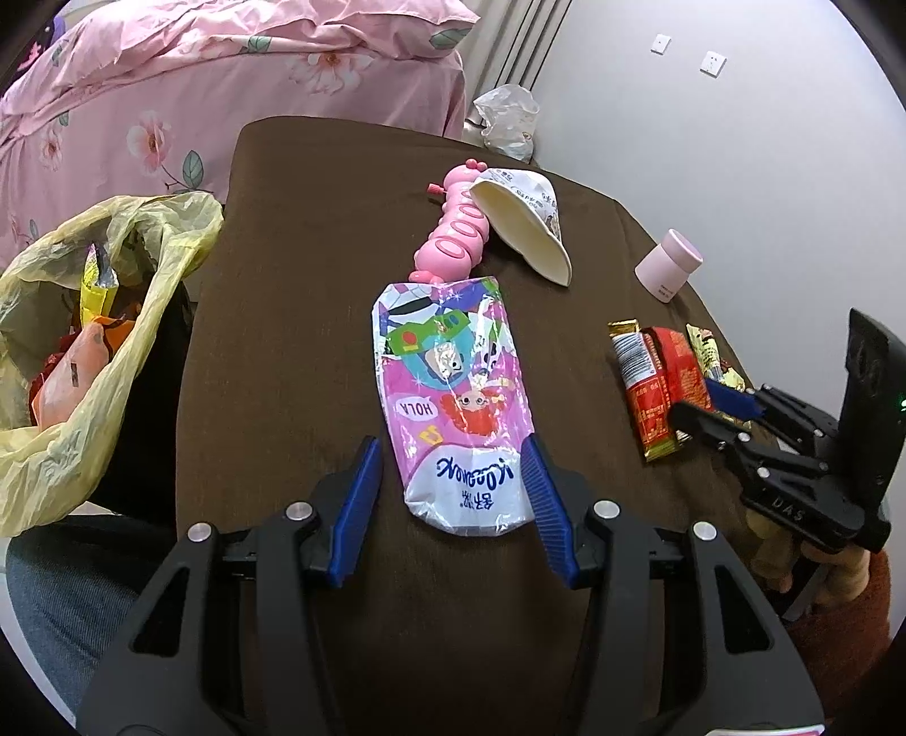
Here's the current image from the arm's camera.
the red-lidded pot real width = not found
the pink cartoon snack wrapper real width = 2.2 inches
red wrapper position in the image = (657,385)
